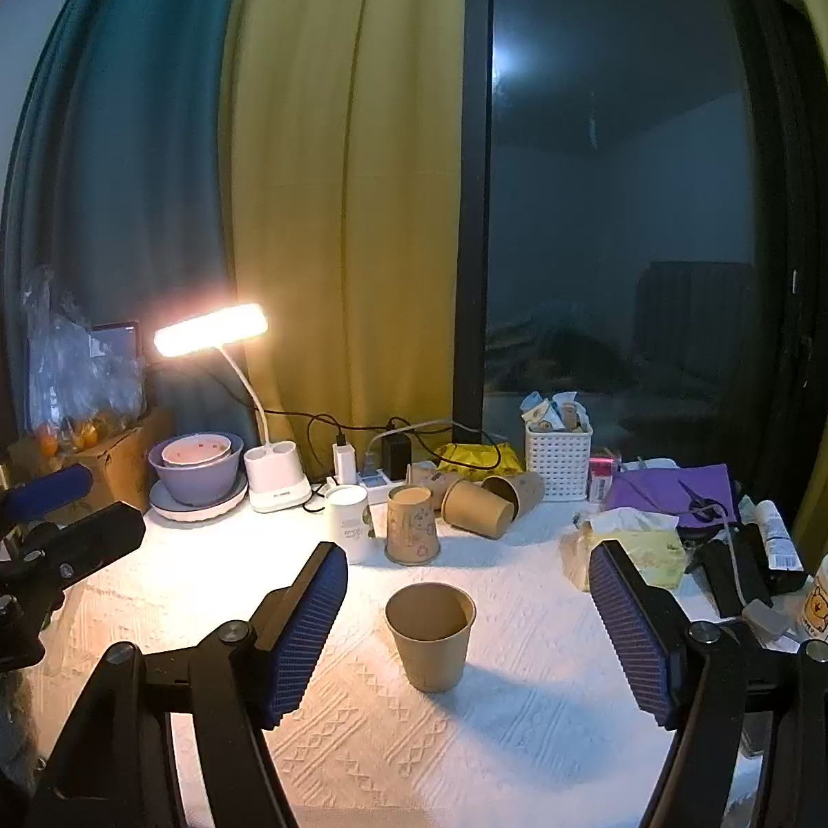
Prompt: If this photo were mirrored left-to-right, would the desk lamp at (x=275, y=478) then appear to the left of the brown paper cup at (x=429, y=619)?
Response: No

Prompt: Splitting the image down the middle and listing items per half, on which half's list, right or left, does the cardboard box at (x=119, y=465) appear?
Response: Left

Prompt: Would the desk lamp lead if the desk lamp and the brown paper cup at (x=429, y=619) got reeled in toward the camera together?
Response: No

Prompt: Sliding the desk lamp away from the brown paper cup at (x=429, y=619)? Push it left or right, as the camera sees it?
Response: Left

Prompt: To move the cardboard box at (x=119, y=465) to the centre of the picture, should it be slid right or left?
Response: Right

